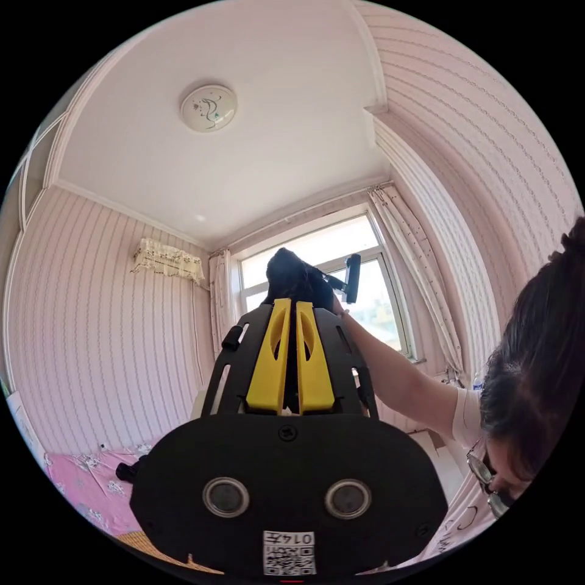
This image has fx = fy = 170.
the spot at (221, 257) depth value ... 2.48 metres
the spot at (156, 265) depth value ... 1.72 metres
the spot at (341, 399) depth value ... 0.06 metres
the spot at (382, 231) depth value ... 1.71 metres
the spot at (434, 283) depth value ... 1.32 metres
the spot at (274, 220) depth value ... 2.25 metres
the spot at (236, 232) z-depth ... 2.39 metres
